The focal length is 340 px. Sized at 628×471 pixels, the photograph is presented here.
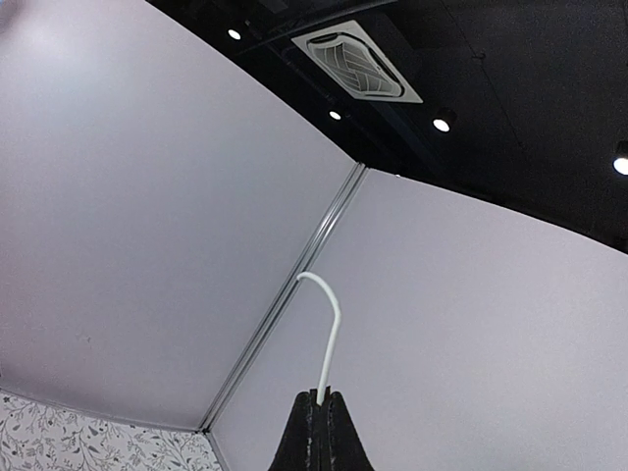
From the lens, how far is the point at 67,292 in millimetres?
601

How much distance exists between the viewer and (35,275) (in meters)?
0.548

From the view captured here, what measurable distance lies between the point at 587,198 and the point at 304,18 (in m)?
3.505

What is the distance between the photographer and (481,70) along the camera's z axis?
101.60 inches

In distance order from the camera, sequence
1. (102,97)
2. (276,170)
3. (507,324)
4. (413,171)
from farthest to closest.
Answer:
(413,171) > (276,170) > (102,97) > (507,324)

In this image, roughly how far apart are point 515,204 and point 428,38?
7.084ft

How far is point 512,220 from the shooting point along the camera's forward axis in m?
0.560

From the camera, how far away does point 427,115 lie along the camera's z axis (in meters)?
3.483

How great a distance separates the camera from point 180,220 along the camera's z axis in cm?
70.7

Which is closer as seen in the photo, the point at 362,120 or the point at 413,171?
the point at 362,120

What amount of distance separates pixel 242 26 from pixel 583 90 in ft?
11.191

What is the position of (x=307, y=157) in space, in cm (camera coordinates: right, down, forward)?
(-2.0, -19.2, 83.4)

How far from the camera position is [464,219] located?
2.095 feet

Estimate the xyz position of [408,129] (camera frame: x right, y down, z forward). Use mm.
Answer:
(1052, -1175, 3558)

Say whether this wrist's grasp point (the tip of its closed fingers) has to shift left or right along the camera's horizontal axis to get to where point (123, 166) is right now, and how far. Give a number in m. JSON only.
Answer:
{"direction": "left", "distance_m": 0.396}

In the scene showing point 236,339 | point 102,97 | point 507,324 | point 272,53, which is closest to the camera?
point 507,324

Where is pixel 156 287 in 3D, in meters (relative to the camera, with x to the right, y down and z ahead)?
(-0.375, 0.129, 0.723)

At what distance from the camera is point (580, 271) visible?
430mm

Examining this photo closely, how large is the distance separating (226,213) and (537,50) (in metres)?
2.698

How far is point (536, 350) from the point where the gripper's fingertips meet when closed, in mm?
516

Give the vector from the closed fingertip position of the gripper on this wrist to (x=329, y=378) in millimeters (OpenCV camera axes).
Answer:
(30, 275, 614)

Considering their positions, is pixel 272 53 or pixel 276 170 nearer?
pixel 276 170

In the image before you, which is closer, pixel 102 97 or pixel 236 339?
pixel 102 97

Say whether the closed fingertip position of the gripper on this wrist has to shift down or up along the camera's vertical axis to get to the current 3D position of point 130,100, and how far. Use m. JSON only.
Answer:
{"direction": "up", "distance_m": 0.318}

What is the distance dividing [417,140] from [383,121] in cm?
49.4

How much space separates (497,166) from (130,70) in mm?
4038

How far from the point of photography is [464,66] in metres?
2.676
